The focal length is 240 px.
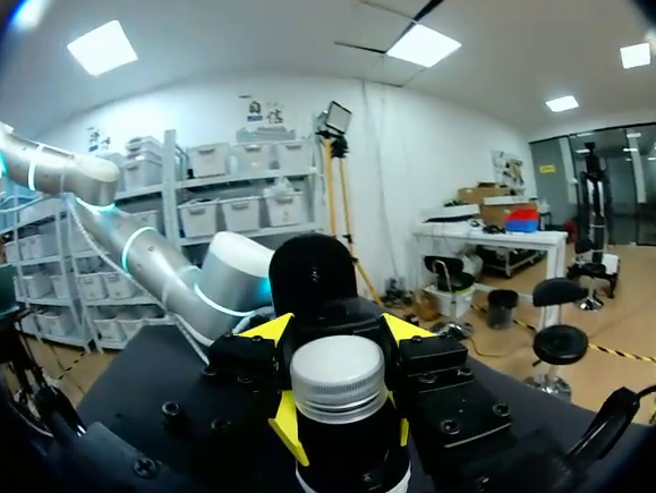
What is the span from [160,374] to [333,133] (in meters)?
1.733

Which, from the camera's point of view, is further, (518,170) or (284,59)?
(518,170)

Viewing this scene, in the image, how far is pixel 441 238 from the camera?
1.974 metres

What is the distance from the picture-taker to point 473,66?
5.910 ft

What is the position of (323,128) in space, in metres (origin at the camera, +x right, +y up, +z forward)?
(-0.040, 0.832, 1.548)

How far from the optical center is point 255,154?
1.651 metres

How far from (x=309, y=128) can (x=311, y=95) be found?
40.6 centimetres

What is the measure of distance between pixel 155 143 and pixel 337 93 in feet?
6.282

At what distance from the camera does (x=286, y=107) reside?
2.110 m

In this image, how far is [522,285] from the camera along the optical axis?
6.621 ft

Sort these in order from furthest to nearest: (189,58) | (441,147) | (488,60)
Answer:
(441,147) → (488,60) → (189,58)

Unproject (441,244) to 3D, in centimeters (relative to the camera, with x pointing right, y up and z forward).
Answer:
(126.6, 1.9, 246.6)

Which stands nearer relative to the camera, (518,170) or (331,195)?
(331,195)

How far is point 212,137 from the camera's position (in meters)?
1.930

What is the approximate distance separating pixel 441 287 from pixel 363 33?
7.455ft

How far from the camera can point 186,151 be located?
1848 mm

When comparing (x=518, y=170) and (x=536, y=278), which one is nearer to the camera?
(x=536, y=278)

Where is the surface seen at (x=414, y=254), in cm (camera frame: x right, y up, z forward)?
(100.4, -9.7, 266.9)

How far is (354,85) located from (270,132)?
115.5 centimetres

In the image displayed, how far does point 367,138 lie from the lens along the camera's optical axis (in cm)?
239.8

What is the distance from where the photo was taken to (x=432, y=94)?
2.640 m

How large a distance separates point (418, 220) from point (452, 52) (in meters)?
2.031

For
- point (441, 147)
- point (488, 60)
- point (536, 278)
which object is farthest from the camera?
point (441, 147)
